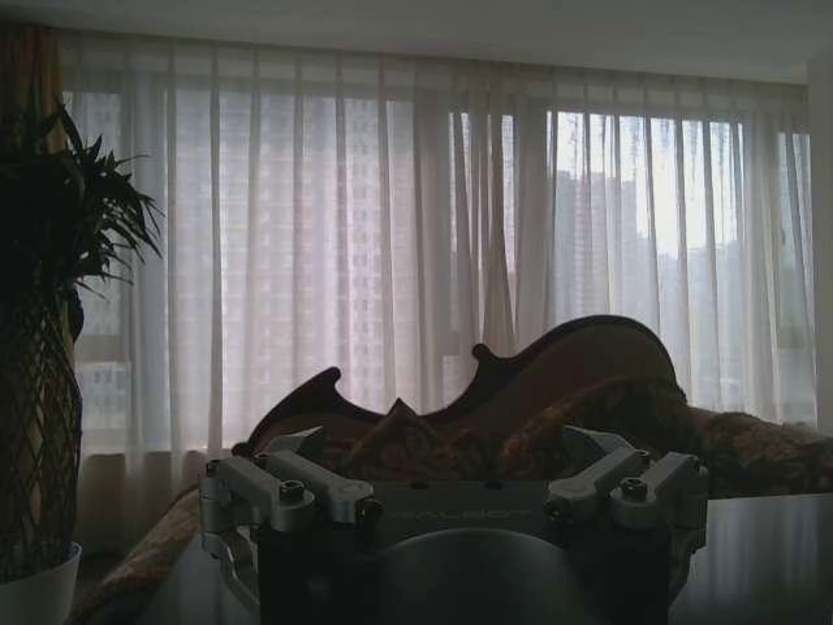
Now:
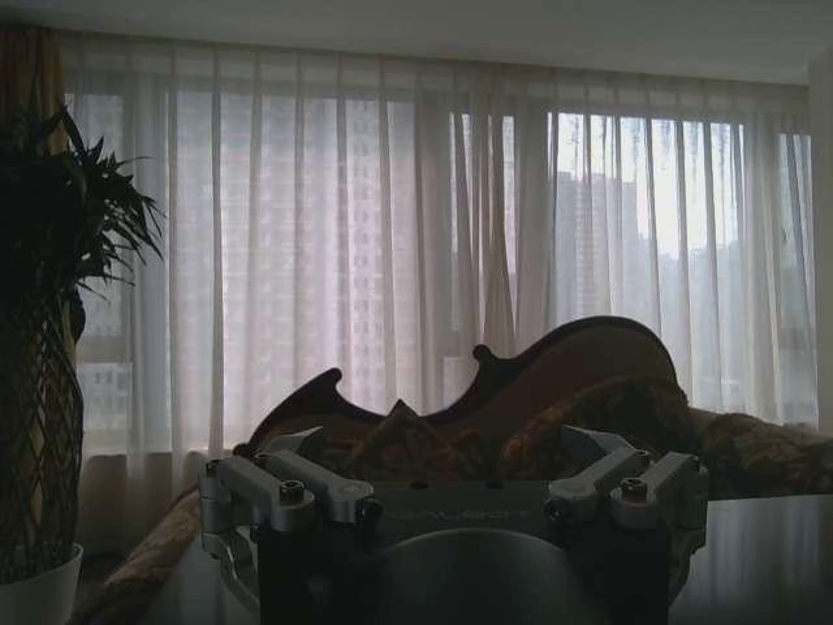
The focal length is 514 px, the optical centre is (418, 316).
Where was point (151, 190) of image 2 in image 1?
[150, 189]
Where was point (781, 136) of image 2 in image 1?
[780, 135]
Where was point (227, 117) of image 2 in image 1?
[225, 116]
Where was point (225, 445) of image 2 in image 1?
[224, 445]
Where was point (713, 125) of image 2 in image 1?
[713, 124]
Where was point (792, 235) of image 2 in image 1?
[791, 234]
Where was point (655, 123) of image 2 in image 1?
[654, 121]
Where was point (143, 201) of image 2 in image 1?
[142, 199]
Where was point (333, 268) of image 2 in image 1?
[332, 267]
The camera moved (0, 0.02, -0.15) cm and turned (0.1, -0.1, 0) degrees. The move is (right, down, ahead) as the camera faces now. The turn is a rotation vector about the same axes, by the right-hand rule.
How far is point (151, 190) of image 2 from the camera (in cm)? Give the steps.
Match in image 1: (150, 189)
Lens distortion: small
With the camera's turn undone = (150, 189) rotated by (-0.1, 0.1, 0) degrees = (151, 190)
Shift in x = 151 - 151 = 0 px, too small to triangulate
Estimated depth ≈ 231.3 cm
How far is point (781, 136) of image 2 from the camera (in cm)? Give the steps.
Match in image 1: (780, 135)
Lens distortion: small
With the camera's turn undone = (780, 135) rotated by (-0.1, 0.1, 0) degrees = (781, 136)
Shift in x = 781 - 781 = 0 px, too small to triangulate
Estimated depth ≈ 285.8 cm
